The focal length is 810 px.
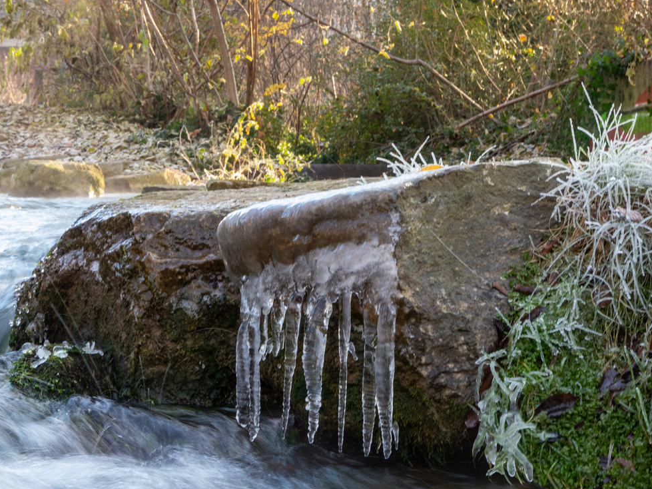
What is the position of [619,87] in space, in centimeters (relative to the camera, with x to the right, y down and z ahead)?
(318, -170, 885)

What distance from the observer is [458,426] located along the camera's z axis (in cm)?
310

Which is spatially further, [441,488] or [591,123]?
[591,123]

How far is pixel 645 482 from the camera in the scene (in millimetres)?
2779

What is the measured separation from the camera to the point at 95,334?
4139 mm

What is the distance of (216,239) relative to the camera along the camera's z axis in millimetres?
3768

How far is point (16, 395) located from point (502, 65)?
9.17 meters

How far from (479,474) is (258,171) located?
723 cm

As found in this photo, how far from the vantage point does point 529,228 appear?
3371mm

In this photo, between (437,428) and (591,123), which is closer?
(437,428)

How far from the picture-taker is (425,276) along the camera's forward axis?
3.12 metres

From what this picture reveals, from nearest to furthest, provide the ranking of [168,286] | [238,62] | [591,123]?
[168,286]
[591,123]
[238,62]

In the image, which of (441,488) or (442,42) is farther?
(442,42)

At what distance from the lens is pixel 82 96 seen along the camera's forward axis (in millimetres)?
16529

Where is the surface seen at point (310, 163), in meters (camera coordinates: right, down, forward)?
(-0.21, -1.09, 11.00)

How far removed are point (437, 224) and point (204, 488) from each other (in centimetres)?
139

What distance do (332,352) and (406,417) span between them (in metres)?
0.43

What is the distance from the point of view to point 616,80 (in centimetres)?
887

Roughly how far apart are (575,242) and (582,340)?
42 cm

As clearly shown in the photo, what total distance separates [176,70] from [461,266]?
10104 mm

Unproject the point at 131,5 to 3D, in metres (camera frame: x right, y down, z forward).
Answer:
(-3.21, -3.93, 13.46)

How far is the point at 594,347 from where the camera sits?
3.00 meters

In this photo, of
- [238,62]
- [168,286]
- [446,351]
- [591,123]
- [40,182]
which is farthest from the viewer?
[238,62]
